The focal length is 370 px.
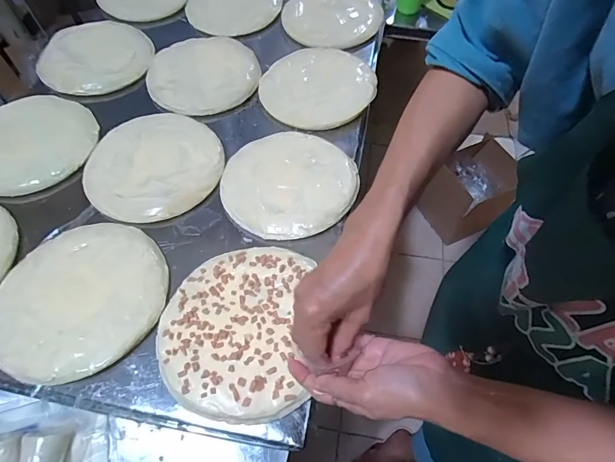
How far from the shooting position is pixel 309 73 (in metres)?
0.670

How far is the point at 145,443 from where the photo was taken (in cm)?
40.3

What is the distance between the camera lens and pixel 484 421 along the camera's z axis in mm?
271

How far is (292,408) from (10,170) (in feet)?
1.760

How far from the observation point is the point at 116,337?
1.375 ft

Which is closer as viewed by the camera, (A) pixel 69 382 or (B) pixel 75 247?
(A) pixel 69 382

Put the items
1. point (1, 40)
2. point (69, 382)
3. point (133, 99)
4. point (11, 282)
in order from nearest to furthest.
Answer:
point (69, 382), point (11, 282), point (133, 99), point (1, 40)

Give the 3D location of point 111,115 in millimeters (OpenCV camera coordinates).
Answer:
(-335, -198, 636)

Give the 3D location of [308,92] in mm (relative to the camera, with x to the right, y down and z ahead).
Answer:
(2, -244, 653)

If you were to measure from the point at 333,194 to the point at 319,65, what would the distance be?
11.55 inches

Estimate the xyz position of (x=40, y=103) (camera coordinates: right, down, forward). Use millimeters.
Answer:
(-457, -217, 635)

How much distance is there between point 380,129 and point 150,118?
1.506m

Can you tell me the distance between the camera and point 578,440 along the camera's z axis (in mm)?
252

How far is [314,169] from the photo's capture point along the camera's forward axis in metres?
0.560

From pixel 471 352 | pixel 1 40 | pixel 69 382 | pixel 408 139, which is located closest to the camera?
pixel 408 139

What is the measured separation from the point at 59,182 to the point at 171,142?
0.586 ft

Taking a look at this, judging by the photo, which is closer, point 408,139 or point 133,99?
point 408,139

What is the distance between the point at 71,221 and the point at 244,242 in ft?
0.823

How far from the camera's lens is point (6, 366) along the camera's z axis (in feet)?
1.319

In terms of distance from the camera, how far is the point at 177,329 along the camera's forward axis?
424mm

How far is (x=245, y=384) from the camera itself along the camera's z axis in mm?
387

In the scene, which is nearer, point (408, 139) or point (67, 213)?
point (408, 139)

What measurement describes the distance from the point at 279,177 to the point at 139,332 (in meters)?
0.276
